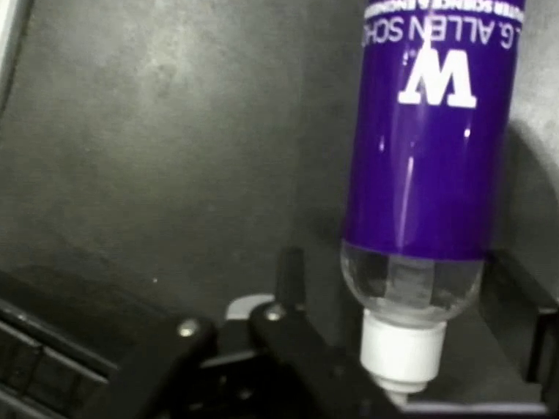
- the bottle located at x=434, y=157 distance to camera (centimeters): 14.1
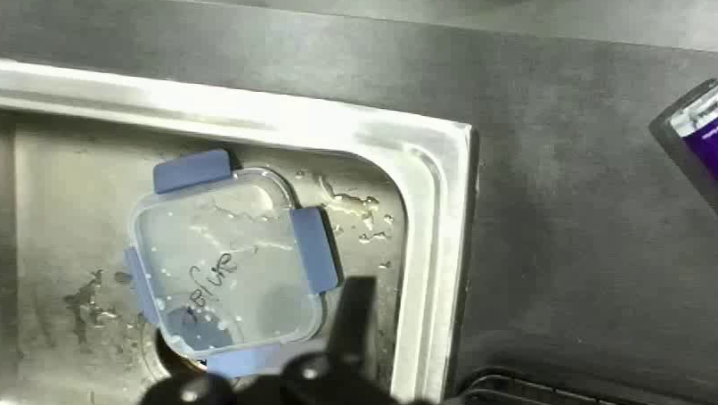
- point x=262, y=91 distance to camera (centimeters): 47.5
